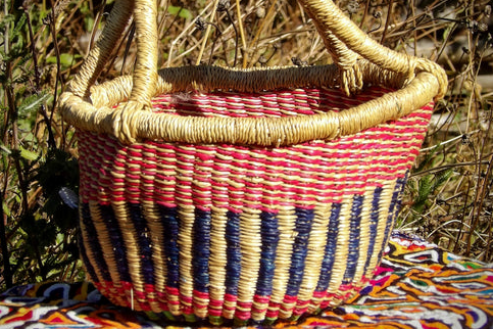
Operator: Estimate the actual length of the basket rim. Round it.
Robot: Best guess, 0.27m.
